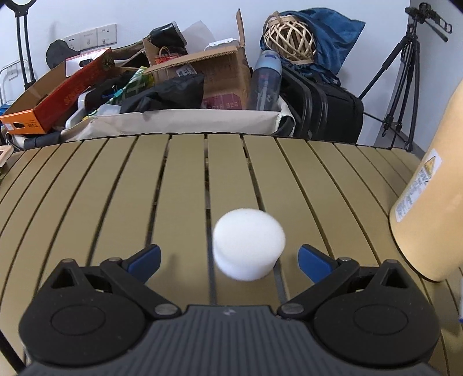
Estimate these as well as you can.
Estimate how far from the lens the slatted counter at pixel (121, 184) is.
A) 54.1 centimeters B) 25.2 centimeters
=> B
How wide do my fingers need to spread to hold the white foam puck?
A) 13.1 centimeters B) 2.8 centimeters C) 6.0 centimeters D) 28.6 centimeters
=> C
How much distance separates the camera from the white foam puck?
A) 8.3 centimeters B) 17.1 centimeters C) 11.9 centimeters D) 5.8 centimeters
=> B
